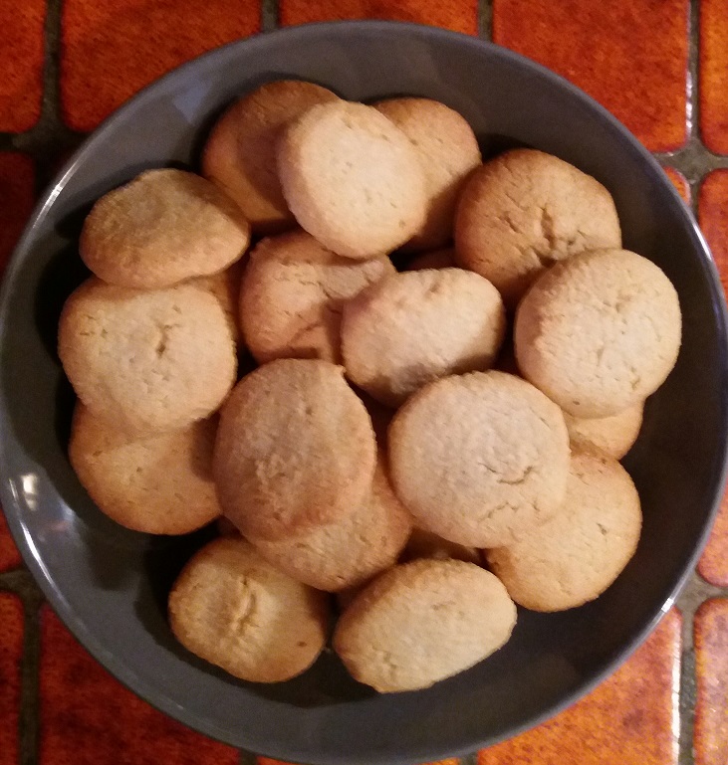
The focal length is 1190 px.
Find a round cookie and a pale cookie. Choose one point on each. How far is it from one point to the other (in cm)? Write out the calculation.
Round cookie: pixel (293, 449), depth ≈ 34.9 cm
Pale cookie: pixel (479, 459), depth ≈ 35.2 cm
Offset in the image plane ≈ 5.5 cm
Depth offset = 35.2 − 34.9 = 0.3 cm
Distance = √(offset in the image plane² + depth offset²) = √(5.5² + 0.3²) = 5.5 cm
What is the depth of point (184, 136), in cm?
35.9
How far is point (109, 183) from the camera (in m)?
0.35
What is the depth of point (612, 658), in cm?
35.5
